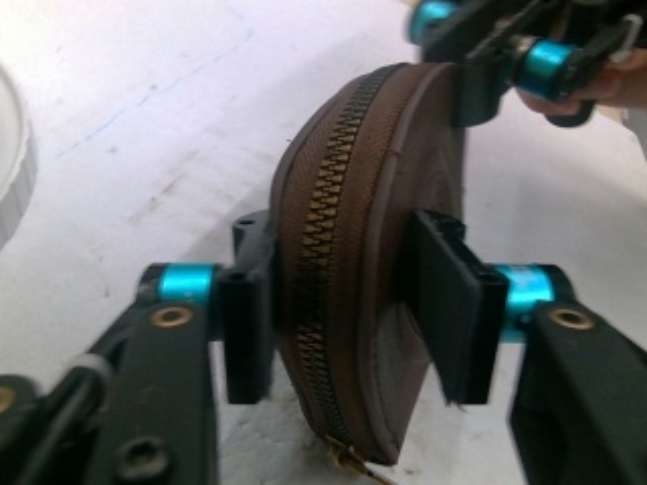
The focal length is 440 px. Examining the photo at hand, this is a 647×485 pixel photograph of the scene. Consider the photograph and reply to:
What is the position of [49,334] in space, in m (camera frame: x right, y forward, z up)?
(-0.075, 0.116, -0.025)

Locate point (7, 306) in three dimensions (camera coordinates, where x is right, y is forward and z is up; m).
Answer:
(-0.087, 0.117, -0.018)

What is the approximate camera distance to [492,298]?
71mm

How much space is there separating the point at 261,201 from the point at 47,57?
11.6 centimetres

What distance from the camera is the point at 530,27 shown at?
138 mm

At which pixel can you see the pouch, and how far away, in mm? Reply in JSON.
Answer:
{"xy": [352, 182], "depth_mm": 85}

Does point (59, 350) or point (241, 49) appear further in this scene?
point (241, 49)

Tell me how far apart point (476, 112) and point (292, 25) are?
8.14 inches

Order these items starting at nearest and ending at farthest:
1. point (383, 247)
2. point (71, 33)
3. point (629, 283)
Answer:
point (383, 247)
point (71, 33)
point (629, 283)

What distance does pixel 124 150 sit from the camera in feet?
0.554

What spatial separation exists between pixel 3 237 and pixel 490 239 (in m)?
0.201

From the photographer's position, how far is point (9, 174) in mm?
129

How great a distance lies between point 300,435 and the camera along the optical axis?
125mm

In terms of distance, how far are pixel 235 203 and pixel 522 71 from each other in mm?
107

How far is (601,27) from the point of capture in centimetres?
14.4

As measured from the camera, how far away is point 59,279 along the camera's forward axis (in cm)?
12.7

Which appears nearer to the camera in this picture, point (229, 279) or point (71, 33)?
point (229, 279)

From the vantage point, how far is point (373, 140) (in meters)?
0.089
